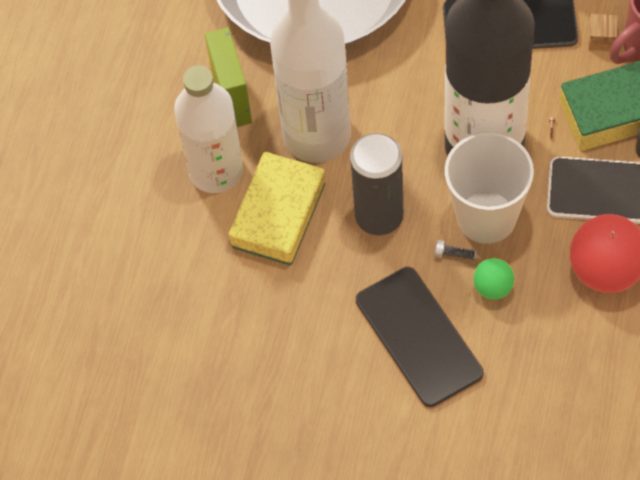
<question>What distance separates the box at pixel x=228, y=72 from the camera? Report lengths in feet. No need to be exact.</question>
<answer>7 feet, roughly.</answer>
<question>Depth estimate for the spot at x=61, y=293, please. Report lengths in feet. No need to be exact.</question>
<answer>Somewhere near 7 feet.</answer>
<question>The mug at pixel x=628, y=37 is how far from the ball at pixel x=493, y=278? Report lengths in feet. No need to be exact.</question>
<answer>Somewhere around 1 foot.</answer>
